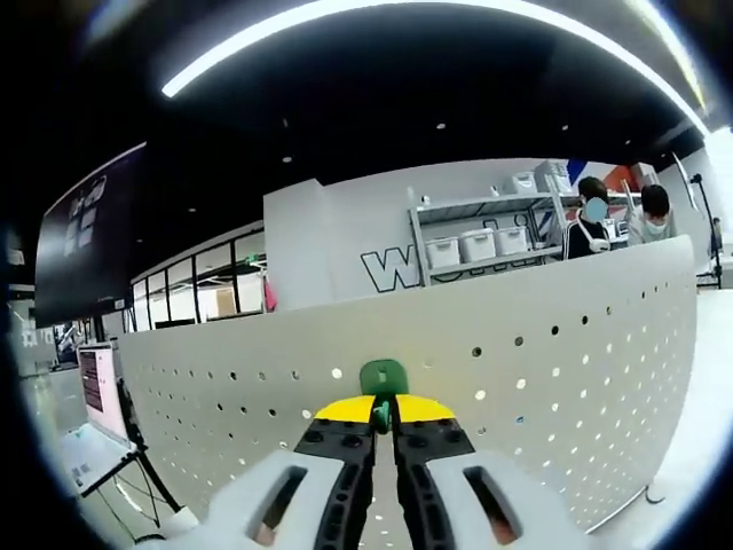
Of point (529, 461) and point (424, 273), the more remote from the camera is point (424, 273).
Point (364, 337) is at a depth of 0.120 metres.
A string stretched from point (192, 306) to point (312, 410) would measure 4.666 metres.
